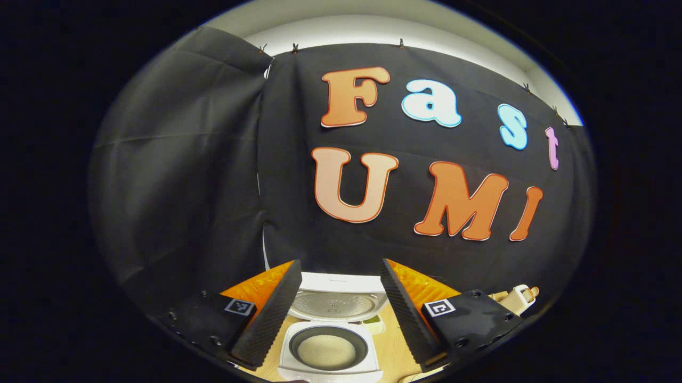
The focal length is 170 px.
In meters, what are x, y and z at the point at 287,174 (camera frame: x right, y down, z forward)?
(-0.238, -0.100, 0.726)

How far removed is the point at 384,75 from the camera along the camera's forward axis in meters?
0.498

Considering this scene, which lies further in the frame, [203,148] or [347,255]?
[347,255]

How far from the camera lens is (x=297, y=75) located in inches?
23.65

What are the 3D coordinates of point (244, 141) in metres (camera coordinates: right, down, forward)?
(-0.419, -0.258, 0.616)

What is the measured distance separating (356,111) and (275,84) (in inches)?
18.25

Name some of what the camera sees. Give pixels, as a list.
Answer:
- open rice cooker (330,348)

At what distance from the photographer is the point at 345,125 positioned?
23.18 inches

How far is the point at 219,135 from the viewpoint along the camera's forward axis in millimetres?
481

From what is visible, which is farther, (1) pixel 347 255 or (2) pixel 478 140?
(1) pixel 347 255

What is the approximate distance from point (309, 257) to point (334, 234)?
9.87 inches

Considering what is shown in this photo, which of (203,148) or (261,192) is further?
(261,192)

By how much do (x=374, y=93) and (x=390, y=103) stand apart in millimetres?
79

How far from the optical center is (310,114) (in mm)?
626

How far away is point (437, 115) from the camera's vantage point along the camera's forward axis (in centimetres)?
48.2

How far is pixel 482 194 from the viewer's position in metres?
0.475

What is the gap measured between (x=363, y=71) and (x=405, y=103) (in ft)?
0.782

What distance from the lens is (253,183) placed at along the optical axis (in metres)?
0.711
